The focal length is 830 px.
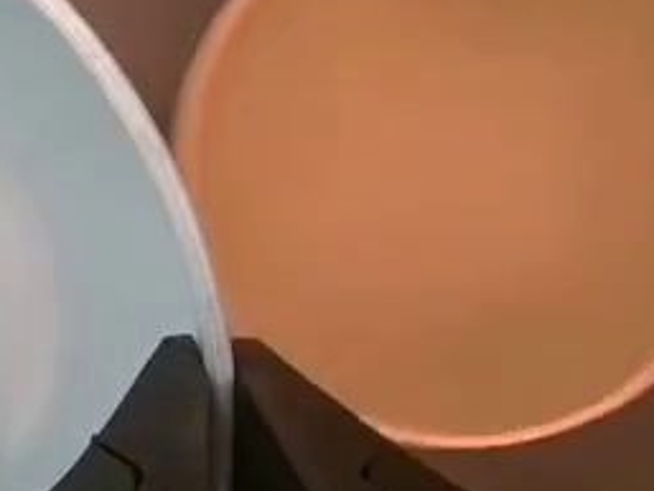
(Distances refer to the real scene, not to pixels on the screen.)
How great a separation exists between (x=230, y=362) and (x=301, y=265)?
17.6 centimetres

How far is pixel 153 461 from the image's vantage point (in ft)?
0.227

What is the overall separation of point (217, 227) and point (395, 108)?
0.080 metres

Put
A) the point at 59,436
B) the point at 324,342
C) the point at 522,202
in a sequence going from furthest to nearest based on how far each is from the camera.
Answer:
the point at 522,202 → the point at 324,342 → the point at 59,436

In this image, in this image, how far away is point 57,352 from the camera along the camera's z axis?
13.4cm

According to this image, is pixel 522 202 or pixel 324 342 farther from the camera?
pixel 522 202

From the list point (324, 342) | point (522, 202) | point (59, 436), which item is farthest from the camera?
point (522, 202)

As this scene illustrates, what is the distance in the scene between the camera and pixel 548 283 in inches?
10.73

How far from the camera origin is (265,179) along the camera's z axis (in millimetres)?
267

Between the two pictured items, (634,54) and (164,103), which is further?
(164,103)

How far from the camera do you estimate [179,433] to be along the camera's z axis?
0.076 metres

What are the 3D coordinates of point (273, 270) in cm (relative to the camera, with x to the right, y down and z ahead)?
(-1.8, 0.8, 26.1)

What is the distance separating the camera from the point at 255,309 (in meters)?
0.237

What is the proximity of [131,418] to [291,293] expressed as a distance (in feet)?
0.594

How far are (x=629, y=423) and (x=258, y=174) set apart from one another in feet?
0.518

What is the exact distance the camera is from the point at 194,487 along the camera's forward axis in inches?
2.61

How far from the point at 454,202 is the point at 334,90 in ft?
0.176

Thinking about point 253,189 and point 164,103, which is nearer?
point 253,189

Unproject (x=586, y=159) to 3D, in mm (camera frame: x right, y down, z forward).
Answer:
(76, -26, 274)

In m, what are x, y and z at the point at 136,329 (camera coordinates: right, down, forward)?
(-0.029, 0.013, 0.121)

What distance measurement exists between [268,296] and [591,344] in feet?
0.296

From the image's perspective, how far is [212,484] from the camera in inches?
2.71

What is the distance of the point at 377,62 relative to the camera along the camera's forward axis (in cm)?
27.7
